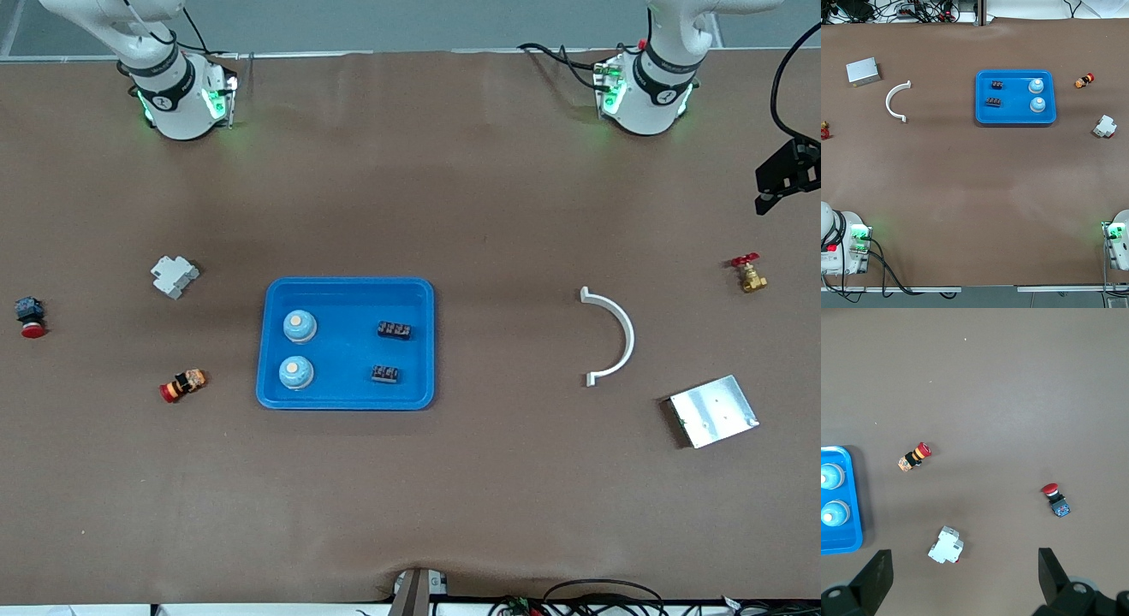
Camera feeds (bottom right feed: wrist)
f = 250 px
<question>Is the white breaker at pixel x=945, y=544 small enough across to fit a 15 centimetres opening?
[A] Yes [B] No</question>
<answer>[A] Yes</answer>
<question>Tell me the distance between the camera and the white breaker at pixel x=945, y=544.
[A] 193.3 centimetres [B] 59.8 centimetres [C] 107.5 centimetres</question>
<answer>[B] 59.8 centimetres</answer>
